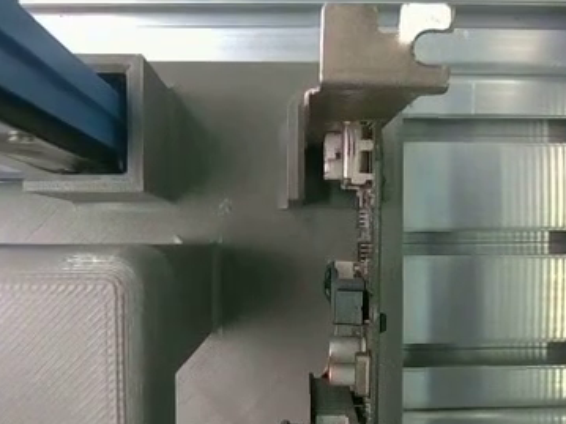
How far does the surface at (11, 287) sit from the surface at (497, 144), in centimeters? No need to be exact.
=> 18 centimeters
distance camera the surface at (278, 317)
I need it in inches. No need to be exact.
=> 8 inches
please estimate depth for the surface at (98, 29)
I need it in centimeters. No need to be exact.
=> 22 centimeters
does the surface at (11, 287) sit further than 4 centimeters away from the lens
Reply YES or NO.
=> YES
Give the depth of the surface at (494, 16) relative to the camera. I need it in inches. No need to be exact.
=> 9 inches
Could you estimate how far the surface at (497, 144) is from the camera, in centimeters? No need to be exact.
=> 22 centimeters
